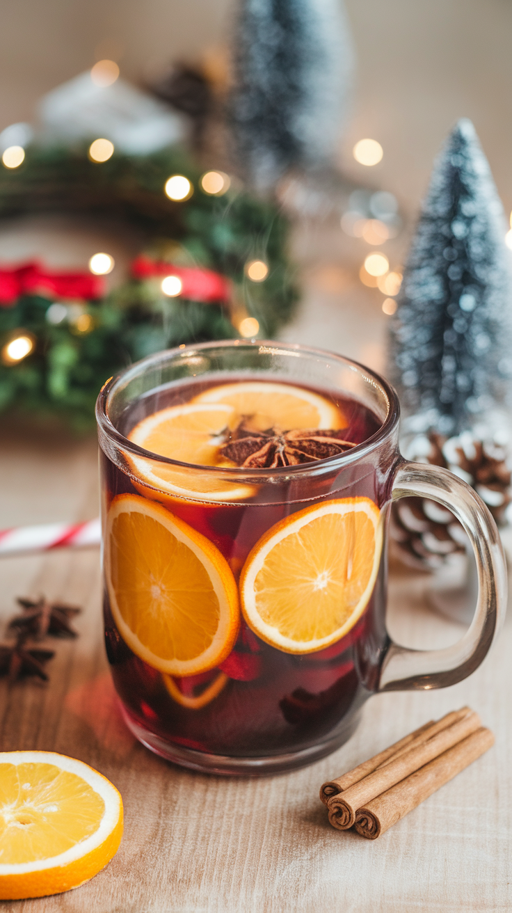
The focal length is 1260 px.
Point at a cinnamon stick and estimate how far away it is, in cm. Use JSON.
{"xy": [397, 772], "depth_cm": 36.6}
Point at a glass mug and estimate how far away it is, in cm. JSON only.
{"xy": [228, 570], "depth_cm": 33.7}
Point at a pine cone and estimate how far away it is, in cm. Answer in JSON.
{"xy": [432, 518], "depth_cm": 45.3}
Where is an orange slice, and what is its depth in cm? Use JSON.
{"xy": [169, 588], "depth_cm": 34.7}
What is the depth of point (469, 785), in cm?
37.4
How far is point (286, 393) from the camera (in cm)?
39.4
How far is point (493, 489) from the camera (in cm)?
45.7
